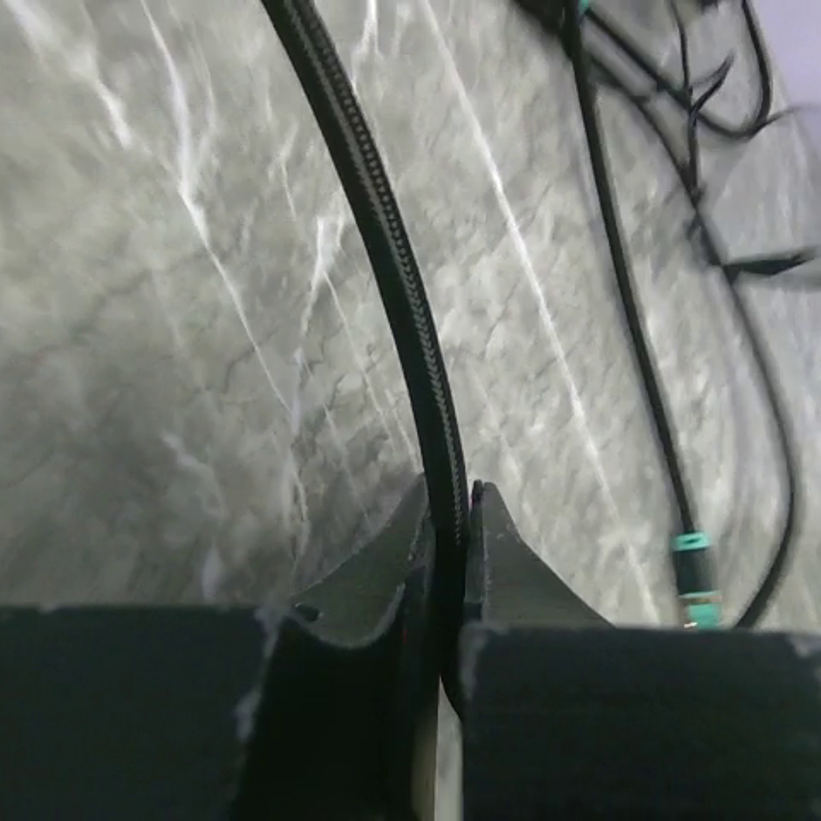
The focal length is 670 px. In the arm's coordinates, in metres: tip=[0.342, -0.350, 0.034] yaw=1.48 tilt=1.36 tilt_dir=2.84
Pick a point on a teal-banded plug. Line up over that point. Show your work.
Teal-banded plug: at (695, 590)
Where the gripper would land: (405, 510)
Error right in the picture: about 0.128 m
Error up in the picture: about -0.005 m
Picture right, in the arm's axes = (cos(yaw), sin(yaw)) = (cos(1.48), sin(1.48)) = (0.091, 0.996)
Picture up, in the arm's axes = (-sin(yaw), cos(yaw)) = (-0.996, 0.091)
Move = error right * picture right + error up * picture up = 0.128 * (0.091, 0.996) + (-0.005) * (-0.996, 0.091) = (0.017, 0.127) m
Target = tip + move = (0.342, -0.350) + (0.017, 0.127) = (0.359, -0.223) m
Distance to move = sqrt(0.017^2 + 0.127^2) = 0.128 m
Lined up before moving (within 0.02 m)? 0.128 >= 0.02, so no
